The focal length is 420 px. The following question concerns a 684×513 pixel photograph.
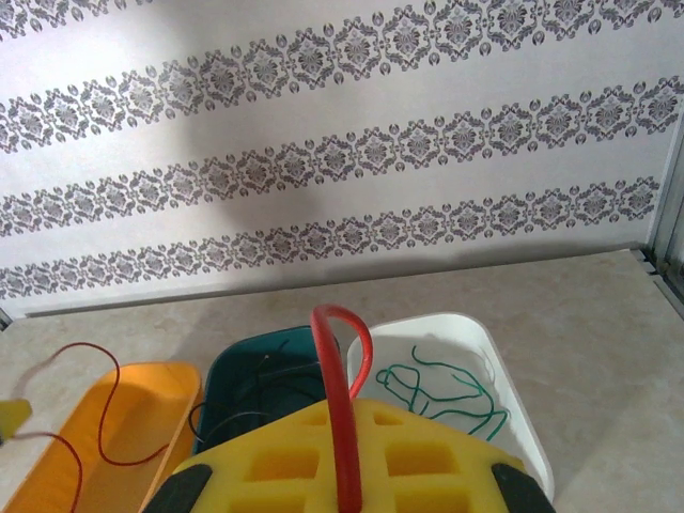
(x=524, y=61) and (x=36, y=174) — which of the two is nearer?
(x=524, y=61)

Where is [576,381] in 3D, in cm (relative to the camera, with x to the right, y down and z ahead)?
(26.4, 13.5, 47.0)

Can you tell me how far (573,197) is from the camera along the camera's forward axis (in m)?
0.601

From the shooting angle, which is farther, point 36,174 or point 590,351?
point 36,174

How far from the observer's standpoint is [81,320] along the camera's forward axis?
0.774m

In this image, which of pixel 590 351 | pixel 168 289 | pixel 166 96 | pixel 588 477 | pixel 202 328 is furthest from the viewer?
pixel 168 289

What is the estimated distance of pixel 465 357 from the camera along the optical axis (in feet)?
1.687

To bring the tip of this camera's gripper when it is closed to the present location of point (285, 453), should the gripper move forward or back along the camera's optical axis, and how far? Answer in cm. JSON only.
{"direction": "back", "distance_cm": 2.2}

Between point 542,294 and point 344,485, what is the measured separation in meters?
0.593

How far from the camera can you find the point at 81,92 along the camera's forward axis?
56.6cm

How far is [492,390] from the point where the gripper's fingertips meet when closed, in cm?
42.1

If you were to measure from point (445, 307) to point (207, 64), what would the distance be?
456 millimetres

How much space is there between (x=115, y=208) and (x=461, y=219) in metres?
0.550

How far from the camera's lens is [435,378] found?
1.660 ft

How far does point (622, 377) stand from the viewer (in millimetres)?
462

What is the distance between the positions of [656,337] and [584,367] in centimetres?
9.8

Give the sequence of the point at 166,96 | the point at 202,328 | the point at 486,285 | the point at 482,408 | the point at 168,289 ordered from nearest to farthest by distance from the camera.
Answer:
the point at 482,408, the point at 166,96, the point at 486,285, the point at 202,328, the point at 168,289

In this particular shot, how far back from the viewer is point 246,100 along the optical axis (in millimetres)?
558

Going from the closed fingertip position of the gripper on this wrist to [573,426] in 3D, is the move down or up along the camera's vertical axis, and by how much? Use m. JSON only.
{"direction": "down", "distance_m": 0.137}

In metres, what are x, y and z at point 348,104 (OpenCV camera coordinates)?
(0.009, -0.205, 0.550)

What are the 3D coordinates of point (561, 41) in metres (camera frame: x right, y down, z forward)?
(0.255, -0.256, 0.483)

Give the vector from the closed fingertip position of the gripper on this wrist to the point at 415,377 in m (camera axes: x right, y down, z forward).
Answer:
(0.089, 0.107, 0.421)

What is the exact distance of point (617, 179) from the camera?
578 millimetres

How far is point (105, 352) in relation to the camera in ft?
2.255

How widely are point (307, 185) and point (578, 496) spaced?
0.490 metres

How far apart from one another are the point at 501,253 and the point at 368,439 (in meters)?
0.650

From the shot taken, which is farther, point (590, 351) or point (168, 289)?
point (168, 289)
